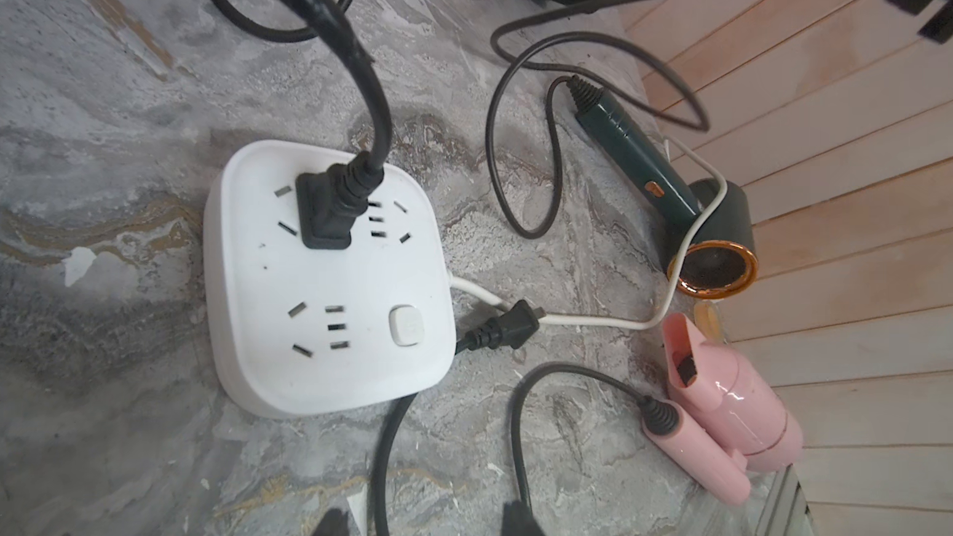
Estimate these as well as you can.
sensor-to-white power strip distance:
14.9 centimetres
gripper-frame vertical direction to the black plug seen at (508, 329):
down
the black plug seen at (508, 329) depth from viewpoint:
22.5 centimetres
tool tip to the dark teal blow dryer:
42.7 centimetres
